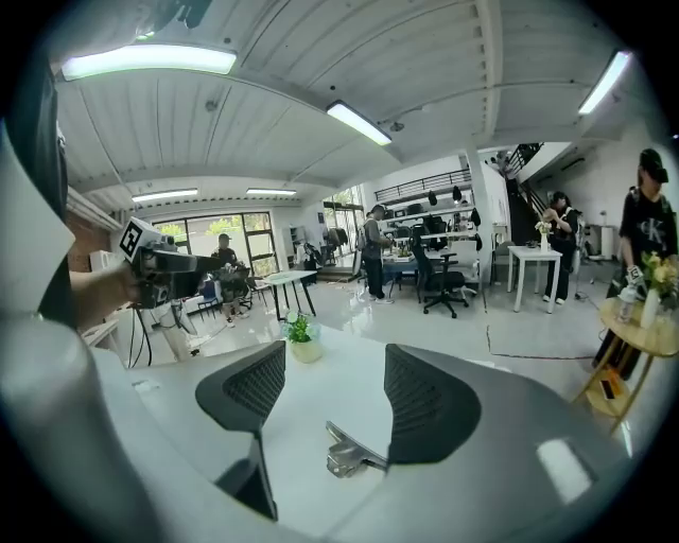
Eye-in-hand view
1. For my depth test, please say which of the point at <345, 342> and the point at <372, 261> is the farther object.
The point at <372, 261>
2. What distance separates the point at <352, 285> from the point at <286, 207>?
3.58 metres
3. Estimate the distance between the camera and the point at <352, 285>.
3.92 metres
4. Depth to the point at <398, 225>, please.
3.54 metres
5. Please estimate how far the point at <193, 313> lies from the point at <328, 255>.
4.60 metres
